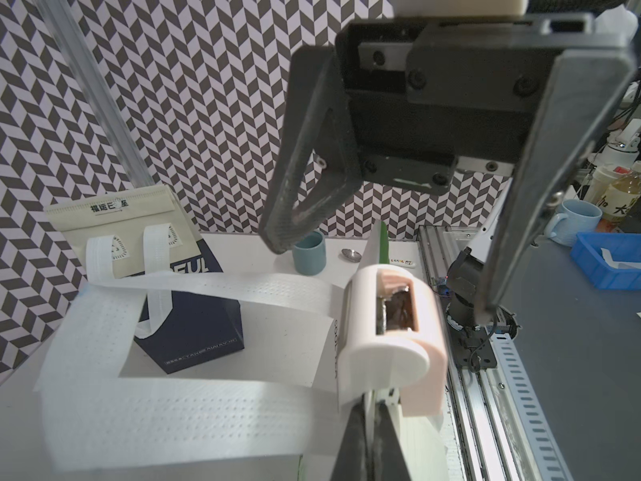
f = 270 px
**the camera and point 79,188 more than 1000 mm apart? Write 1 for yes and 0 for no.**
0

**What distance separates point 42,90 from the camera? Use millimetres.**
About 566 mm

**Can you tell how far point 330,96 is from the camera? Use millimetres.**
About 122 mm

**Which is farther from the spot the photo was taken from, point 173,260 or point 582,260?**
Point 582,260

**Which is farther out, point 227,134 or point 314,49?**
Point 227,134

